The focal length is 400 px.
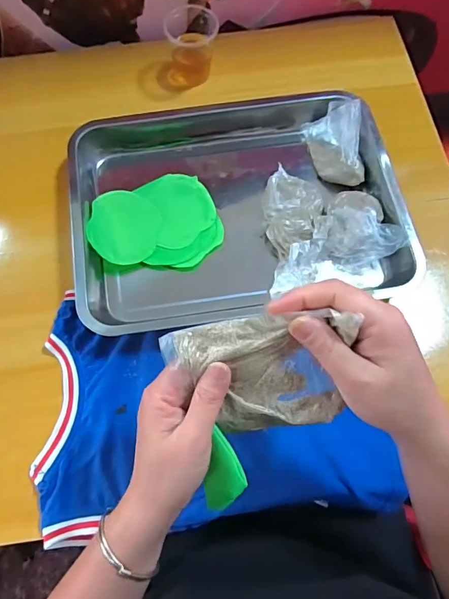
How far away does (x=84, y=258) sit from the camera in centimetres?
41.1

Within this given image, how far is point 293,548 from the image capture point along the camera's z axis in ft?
1.315

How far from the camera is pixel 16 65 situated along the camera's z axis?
22.89 inches

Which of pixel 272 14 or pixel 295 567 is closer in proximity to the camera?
pixel 295 567

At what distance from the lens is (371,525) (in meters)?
0.436

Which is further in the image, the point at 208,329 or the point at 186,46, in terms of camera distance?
the point at 186,46

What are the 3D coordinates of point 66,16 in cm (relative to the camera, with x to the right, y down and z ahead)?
(-22.4, -39.9, 57.2)

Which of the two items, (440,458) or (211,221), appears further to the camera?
(211,221)

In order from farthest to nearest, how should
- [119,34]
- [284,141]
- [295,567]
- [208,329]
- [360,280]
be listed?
[119,34], [284,141], [360,280], [295,567], [208,329]

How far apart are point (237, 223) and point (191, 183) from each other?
0.075 m

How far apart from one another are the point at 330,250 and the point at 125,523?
33.6cm

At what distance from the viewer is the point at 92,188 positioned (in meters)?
0.470

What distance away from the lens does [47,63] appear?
582mm

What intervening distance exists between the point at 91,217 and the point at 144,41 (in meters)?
0.348

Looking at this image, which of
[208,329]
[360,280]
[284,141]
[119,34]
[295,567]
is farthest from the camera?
[119,34]

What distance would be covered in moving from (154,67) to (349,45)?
0.306 meters

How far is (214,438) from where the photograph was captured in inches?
10.33

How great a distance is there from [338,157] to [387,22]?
312mm

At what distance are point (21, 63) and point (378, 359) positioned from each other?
64.5cm

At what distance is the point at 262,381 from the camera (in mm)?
263

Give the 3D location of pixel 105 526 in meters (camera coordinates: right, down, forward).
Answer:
(-0.081, 0.155, 0.264)

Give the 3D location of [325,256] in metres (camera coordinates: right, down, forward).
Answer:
(0.112, -0.047, 0.456)

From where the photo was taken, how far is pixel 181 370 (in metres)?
0.256
